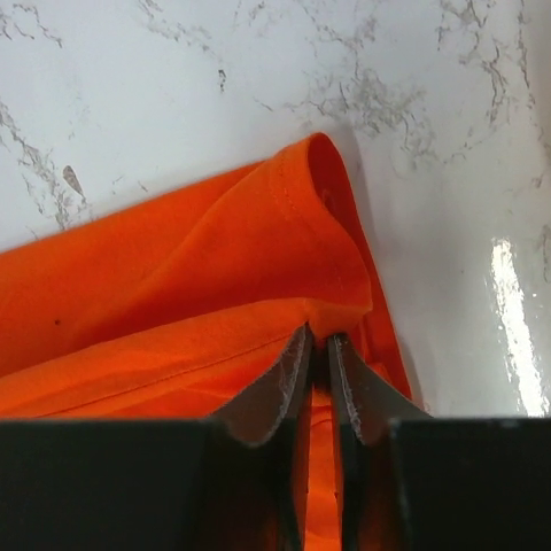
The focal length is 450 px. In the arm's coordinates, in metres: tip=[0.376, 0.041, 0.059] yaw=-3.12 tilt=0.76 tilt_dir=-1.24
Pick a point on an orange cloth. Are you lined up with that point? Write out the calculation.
Orange cloth: pixel (150, 310)
Where the gripper would land if lowered straight down: (320, 339)
Error right in the picture ≈ -0.091 m
Error up in the picture ≈ -0.002 m
Picture right, in the arm's axes = (cos(yaw), sin(yaw)) = (cos(-3.12), sin(-3.12)) = (-1.000, -0.022)
Picture up, in the arm's axes = (-sin(yaw), cos(yaw)) = (0.022, -1.000)
Move = error right * picture right + error up * picture up = -0.091 * (-1.000, -0.022) + (-0.002) * (0.022, -1.000) = (0.091, 0.004) m
Goal = tip + move = (0.376, 0.041) + (0.091, 0.004) = (0.467, 0.045) m
Distance to move = sqrt(0.091^2 + 0.004^2) = 0.091 m
Lined up (within 0.02 m)? 0.091 >= 0.02, so no
